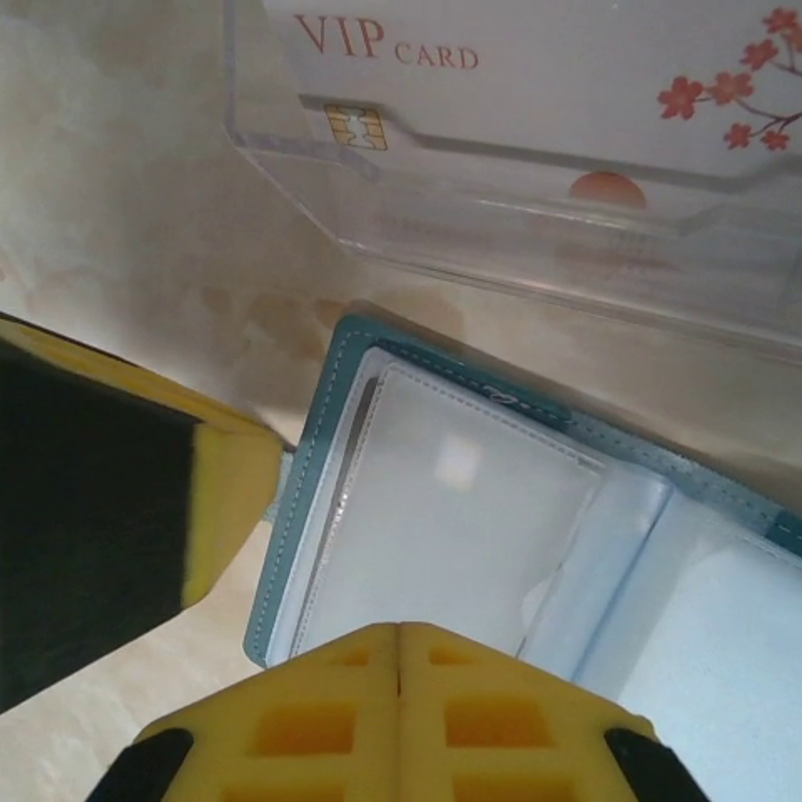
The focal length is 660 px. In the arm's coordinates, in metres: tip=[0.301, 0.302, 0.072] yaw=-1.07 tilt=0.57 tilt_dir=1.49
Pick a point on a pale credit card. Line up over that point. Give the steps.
Pale credit card: at (565, 67)
Spot straight below the gripper: (515, 543)
Error right in the picture ≈ 0.017 m
Error up in the picture ≈ 0.081 m
Picture right, in the arm's axes = (cos(yaw), sin(yaw)) = (cos(-1.07), sin(-1.07)) = (0.480, -0.877)
Picture up, in the arm's axes = (-sin(yaw), cos(yaw)) = (0.877, 0.480)
Move = error right × picture right + error up × picture up = 0.017 × (0.480, -0.877) + 0.081 × (0.877, 0.480) = (0.079, 0.024) m
Goal = tip + move = (0.301, 0.302) + (0.079, 0.024) = (0.380, 0.326) m
Distance to move = √(0.079² + 0.024²) = 0.083 m
Lined up already (within 0.02 m)? 0.083 ≥ 0.02, so no
